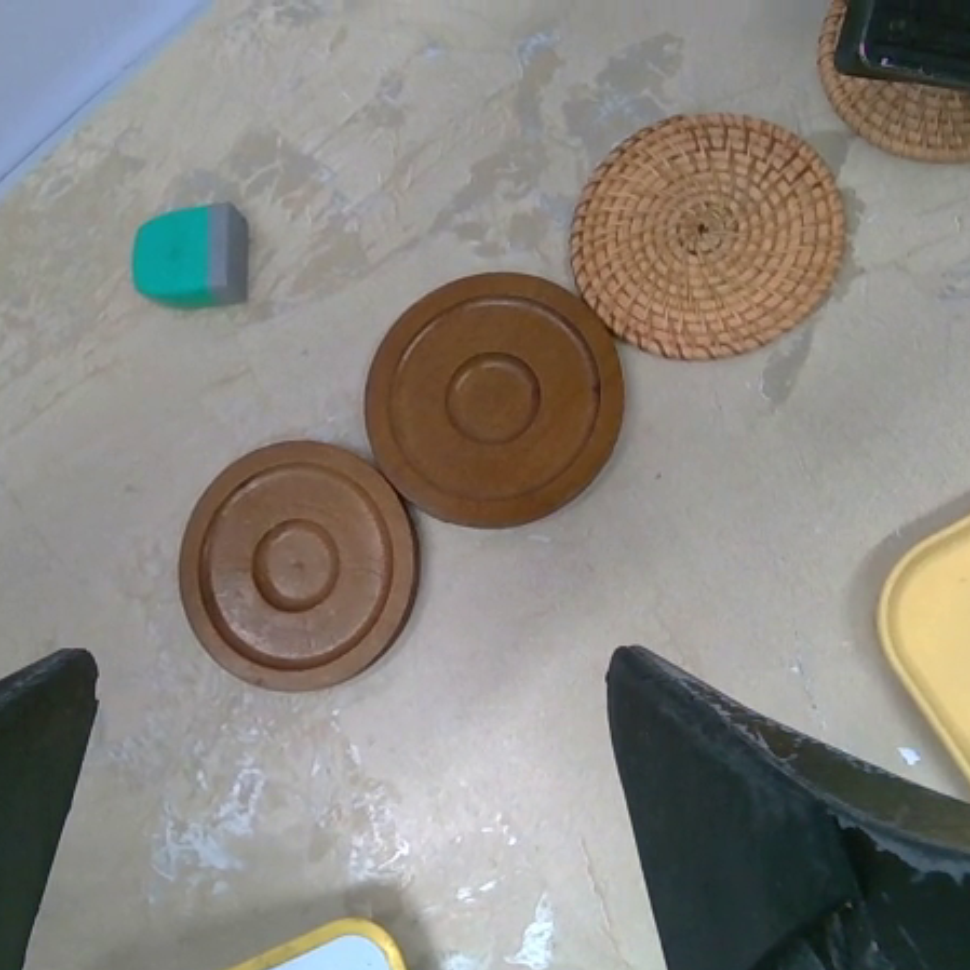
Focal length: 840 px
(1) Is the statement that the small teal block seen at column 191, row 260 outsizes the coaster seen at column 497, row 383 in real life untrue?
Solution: yes
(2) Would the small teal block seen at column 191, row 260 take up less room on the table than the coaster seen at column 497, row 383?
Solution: yes
